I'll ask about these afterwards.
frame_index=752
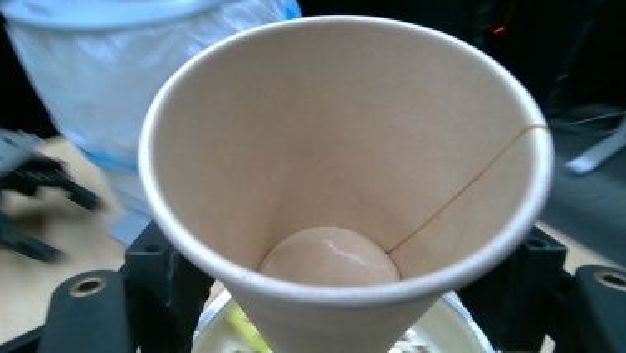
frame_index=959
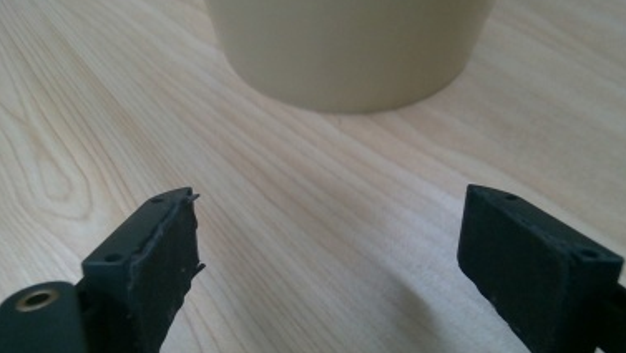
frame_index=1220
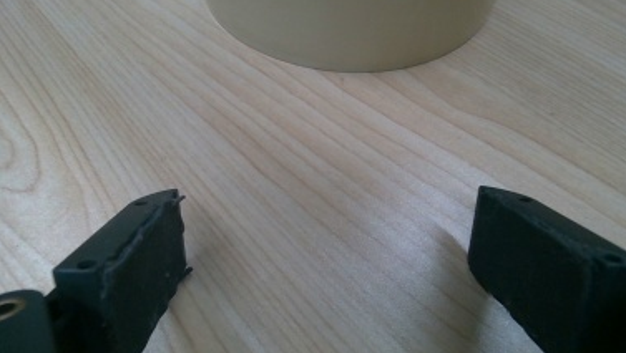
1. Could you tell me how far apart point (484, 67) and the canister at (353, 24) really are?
58 millimetres
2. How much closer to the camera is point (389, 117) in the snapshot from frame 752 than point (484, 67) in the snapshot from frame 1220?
36 millimetres
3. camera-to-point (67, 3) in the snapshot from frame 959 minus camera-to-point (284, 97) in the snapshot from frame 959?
49 millimetres
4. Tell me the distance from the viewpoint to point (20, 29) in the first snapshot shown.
245 millimetres
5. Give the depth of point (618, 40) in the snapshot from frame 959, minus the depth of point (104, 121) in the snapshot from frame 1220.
64 millimetres
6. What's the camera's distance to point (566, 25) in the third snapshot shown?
156 millimetres
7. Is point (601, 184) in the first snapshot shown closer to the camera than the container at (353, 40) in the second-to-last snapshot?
no
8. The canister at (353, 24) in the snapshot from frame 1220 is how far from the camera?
119 millimetres
